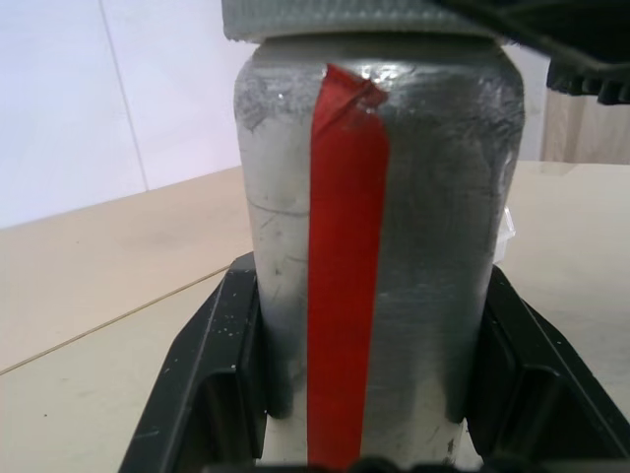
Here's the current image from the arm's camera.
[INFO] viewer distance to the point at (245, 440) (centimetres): 6.3
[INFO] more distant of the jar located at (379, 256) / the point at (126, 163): point at (126, 163)
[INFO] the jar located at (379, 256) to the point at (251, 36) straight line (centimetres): 3.9
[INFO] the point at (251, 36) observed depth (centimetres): 6.0
